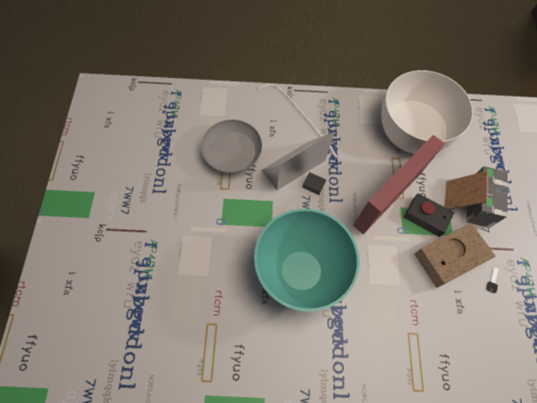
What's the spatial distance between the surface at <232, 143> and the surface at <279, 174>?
16 centimetres

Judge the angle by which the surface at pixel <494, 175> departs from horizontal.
0 deg

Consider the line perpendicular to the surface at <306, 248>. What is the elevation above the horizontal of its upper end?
40 deg

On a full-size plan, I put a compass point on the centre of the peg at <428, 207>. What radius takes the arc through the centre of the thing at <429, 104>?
21 centimetres

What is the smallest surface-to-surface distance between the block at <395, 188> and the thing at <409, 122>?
1 centimetre

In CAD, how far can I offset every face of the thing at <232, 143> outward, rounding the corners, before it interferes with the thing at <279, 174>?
2 centimetres

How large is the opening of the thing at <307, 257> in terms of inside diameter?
17 centimetres

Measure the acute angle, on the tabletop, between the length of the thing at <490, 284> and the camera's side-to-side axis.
66 deg

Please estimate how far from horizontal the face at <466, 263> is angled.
0 deg

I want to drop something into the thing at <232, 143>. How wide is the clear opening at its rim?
13 centimetres

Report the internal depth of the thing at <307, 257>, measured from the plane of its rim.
9 centimetres

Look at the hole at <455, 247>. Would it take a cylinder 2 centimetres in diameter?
Yes

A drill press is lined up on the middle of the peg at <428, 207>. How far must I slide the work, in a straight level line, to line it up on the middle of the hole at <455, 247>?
9 centimetres

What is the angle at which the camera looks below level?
66 deg

